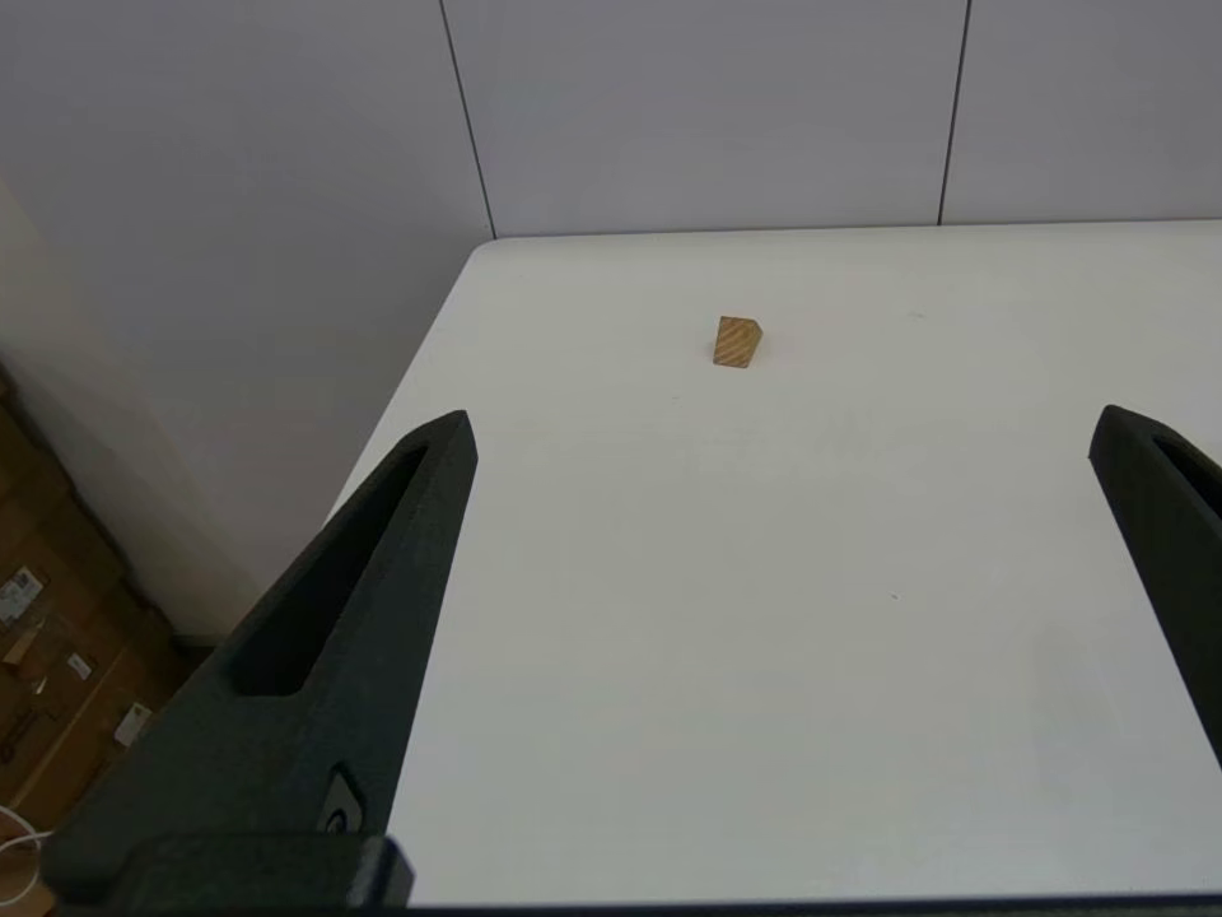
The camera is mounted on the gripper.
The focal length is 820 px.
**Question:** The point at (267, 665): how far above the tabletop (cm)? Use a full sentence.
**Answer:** The point at (267, 665) is 25.7 cm above the tabletop.

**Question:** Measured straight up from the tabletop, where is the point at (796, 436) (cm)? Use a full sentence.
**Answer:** Measured up from the tabletop, the point at (796, 436) is at 0.0 cm.

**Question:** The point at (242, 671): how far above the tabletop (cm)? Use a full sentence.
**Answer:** Relative to the tabletop, the height of the point at (242, 671) is 25.9 cm.

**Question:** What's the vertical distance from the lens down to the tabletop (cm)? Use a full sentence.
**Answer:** The camera is 32.0 cm above the tabletop.

